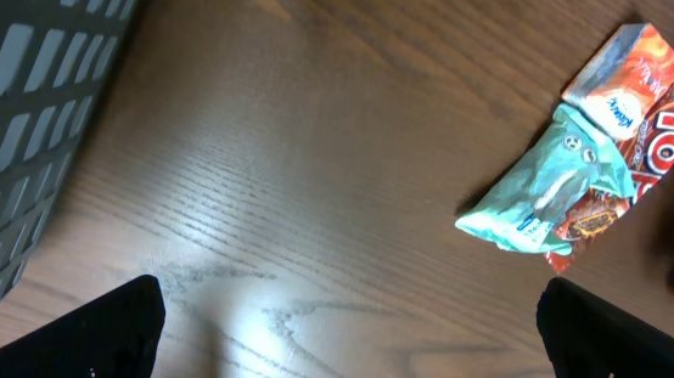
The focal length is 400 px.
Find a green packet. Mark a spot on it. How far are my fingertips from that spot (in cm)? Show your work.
Where the fingertips would meet: at (343, 299), depth ~ 9.5 cm
Green packet: at (573, 163), depth ~ 28.1 cm
Forward = object depth - fingertip depth = 28.1 - 9.5 = 18.6 cm
Right of the fingertips ~ 16.3 cm
Down from the fingertips ~ -3.1 cm
Distance = sqrt(forward**2 + right**2 + down**2) = sqrt(18.6**2 + 16.3**2 + (-3.1)**2) = 24.9 cm
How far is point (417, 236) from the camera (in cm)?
31.9
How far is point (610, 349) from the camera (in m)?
0.07
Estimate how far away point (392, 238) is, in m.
0.32
